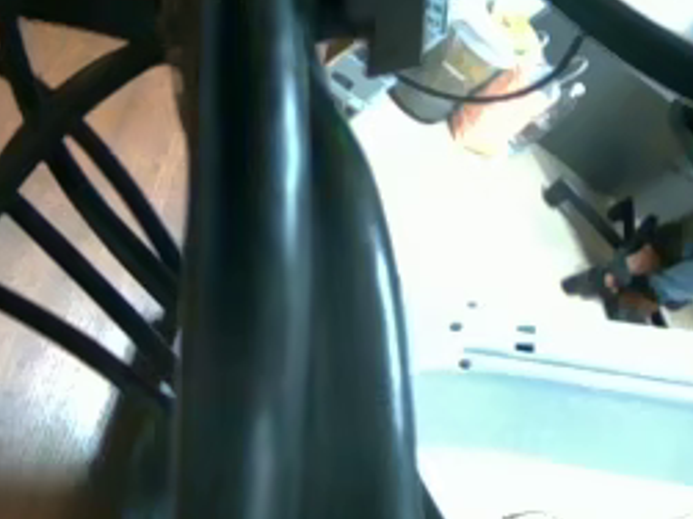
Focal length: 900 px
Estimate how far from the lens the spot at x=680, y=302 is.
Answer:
approximately 290.1 cm
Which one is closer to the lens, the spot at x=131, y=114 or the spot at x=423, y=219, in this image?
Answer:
the spot at x=131, y=114
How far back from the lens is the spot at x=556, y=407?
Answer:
approximately 36.9 cm
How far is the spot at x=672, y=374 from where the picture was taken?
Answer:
approximately 36.3 cm
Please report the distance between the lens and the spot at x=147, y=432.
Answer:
approximately 48.9 cm
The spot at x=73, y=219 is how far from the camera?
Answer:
approximately 54.0 cm
